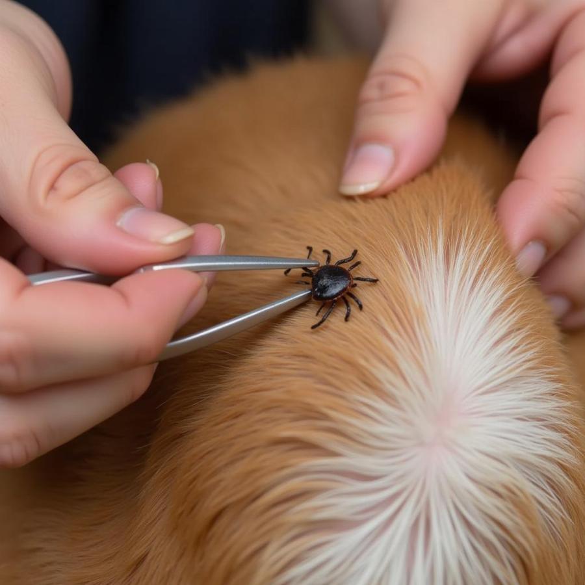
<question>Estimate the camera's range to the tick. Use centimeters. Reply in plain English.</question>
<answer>The tick is at a depth of 19.7 cm.</answer>
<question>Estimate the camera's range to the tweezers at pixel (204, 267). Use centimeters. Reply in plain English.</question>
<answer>The tweezers at pixel (204, 267) is at a depth of 20.2 cm.</answer>
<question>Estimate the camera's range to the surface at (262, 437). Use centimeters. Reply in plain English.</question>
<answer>The surface at (262, 437) is at a depth of 18.5 cm.</answer>
